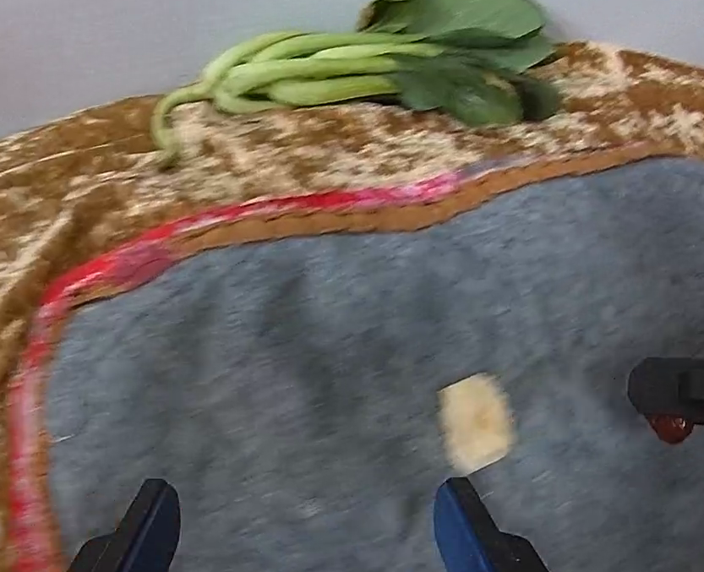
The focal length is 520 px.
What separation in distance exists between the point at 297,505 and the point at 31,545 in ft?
0.285

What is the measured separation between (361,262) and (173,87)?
0.580ft

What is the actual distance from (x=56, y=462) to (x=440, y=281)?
0.500 feet

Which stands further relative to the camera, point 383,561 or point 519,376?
point 519,376

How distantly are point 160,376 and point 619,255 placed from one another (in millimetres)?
198

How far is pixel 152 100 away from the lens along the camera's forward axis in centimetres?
27.0

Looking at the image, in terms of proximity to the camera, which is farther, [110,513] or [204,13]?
[204,13]

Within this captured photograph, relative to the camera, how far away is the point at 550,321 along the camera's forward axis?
7.75 inches

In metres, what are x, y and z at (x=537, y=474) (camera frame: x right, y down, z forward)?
(0.067, 0.065, 0.167)

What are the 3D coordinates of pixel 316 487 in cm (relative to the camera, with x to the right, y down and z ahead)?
(-1.1, 6.3, 15.5)

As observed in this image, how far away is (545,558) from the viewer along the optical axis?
0.487 ft

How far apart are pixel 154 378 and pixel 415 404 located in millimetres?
89

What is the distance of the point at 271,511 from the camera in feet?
0.490

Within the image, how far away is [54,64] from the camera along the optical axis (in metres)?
0.241

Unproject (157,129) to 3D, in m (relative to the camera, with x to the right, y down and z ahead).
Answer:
(-0.103, -0.088, 0.261)

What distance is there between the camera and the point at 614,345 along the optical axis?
195 mm

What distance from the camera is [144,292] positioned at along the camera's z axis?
17.5 centimetres

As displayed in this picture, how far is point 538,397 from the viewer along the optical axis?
0.183 m

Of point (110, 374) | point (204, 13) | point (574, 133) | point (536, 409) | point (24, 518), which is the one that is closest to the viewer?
point (24, 518)

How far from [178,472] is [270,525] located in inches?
1.33

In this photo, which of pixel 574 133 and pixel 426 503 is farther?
pixel 574 133

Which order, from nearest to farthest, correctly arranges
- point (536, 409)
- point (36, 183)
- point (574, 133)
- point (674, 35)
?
point (536, 409) → point (36, 183) → point (574, 133) → point (674, 35)

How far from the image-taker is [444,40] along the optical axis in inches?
10.15
